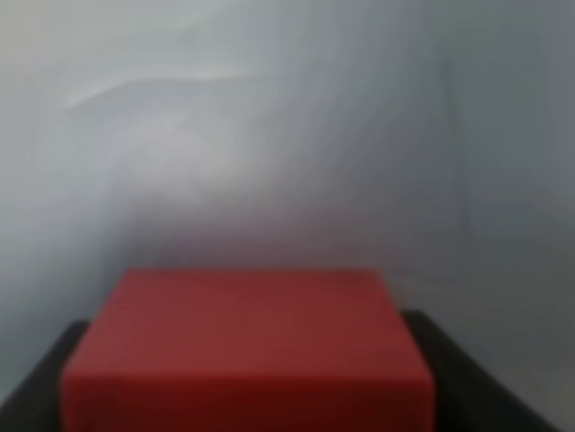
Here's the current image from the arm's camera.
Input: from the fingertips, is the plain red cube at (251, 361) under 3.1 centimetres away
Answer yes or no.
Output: yes
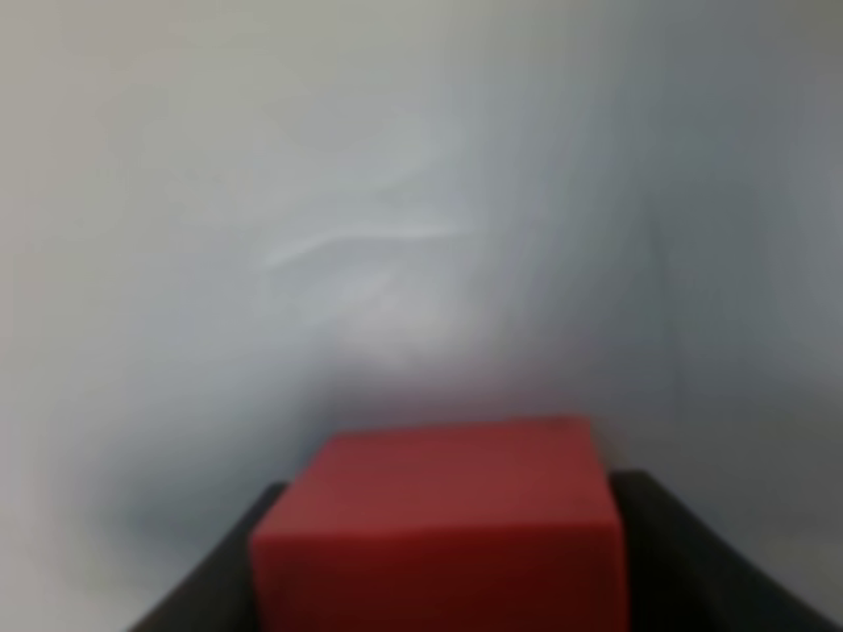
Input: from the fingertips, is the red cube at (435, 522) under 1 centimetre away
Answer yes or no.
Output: no
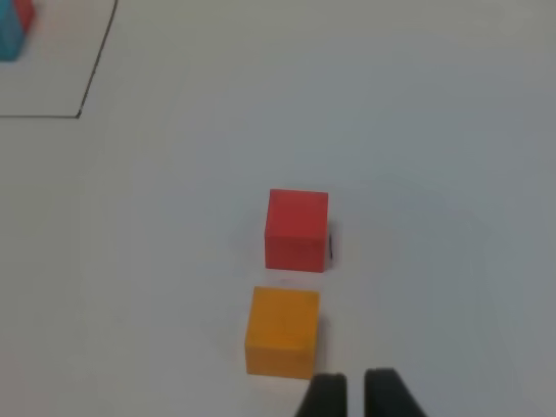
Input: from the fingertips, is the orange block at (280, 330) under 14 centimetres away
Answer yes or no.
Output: no
